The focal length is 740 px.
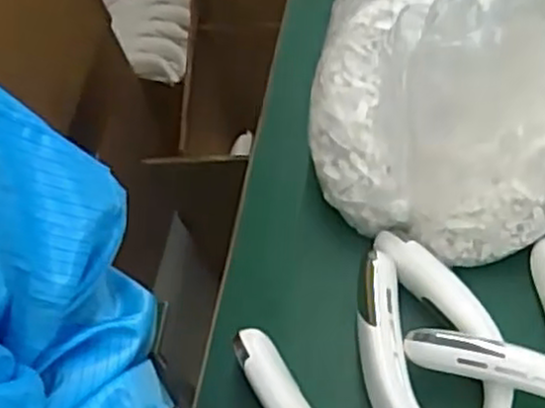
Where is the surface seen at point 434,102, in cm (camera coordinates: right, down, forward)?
(12.2, -7.7, 56.0)

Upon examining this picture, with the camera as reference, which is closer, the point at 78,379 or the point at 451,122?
the point at 78,379

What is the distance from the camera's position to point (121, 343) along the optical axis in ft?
1.282

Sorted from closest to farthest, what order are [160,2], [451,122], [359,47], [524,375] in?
[524,375] < [451,122] < [359,47] < [160,2]

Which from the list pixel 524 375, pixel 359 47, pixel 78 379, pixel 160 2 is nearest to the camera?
pixel 78 379

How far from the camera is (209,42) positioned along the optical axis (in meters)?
1.233

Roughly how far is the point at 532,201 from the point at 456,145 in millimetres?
81

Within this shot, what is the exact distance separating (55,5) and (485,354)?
0.715 meters

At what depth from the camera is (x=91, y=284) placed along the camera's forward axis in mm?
403

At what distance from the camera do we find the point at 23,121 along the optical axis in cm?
35.1

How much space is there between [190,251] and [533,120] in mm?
732

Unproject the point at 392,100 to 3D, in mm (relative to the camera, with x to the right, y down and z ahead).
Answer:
(96, -82, 596)

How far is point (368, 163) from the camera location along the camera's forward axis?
0.633 meters

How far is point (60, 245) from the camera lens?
1.190 feet

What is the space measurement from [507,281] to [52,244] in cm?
40.7

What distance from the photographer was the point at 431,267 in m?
0.609

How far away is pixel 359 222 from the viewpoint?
653 millimetres

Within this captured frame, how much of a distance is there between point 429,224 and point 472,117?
0.104 meters

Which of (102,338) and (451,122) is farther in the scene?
(451,122)

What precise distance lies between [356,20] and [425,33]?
11.6 centimetres

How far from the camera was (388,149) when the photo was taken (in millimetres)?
618

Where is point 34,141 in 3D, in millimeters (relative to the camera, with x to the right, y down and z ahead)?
(-103, -26, 354)

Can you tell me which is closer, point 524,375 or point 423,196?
point 524,375
